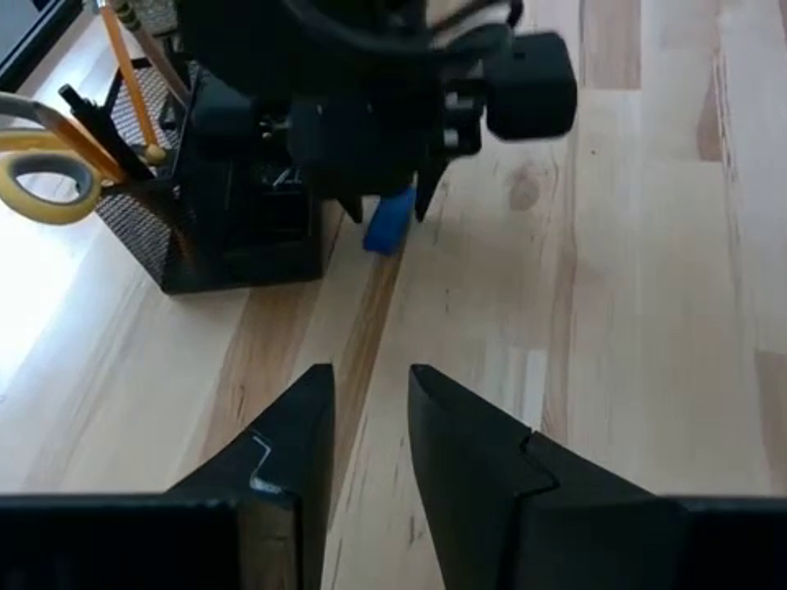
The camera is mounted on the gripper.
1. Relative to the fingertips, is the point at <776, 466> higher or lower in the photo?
lower
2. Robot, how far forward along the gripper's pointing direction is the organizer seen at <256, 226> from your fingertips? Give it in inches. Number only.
9.4
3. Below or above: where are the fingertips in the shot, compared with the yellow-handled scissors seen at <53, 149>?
below
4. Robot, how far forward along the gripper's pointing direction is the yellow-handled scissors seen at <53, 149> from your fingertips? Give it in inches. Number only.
5.7
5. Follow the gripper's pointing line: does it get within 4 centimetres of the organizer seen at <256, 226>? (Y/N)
N
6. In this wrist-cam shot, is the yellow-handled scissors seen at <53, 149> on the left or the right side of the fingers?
left
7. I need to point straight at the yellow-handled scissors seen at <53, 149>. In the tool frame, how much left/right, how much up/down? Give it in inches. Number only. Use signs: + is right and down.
(-5.3, -1.5)
